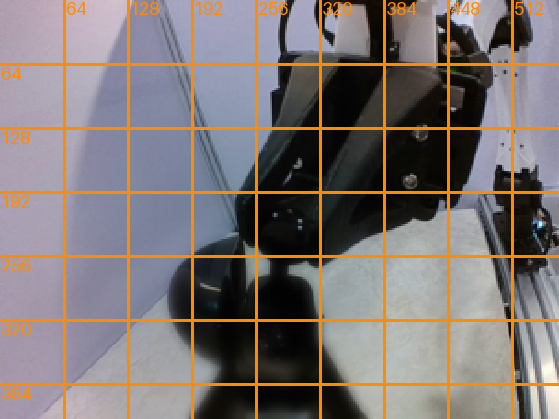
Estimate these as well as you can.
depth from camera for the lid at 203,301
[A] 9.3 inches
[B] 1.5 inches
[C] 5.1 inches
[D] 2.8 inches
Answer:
D
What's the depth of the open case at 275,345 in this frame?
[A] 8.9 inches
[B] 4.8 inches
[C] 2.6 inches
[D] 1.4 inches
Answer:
C
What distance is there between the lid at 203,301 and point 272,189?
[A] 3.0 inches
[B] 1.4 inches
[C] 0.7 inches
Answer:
B
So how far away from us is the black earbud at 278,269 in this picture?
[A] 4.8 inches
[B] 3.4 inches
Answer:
B
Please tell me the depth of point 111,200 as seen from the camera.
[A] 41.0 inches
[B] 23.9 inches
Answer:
B
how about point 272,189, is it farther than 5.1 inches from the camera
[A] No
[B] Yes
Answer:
A
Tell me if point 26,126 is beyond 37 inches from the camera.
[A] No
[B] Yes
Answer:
A
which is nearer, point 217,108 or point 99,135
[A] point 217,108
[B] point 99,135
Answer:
B
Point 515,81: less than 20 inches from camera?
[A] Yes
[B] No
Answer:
A
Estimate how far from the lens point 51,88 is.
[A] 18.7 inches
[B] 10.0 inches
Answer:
A
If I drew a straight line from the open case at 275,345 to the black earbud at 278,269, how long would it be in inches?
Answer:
0.9 inches
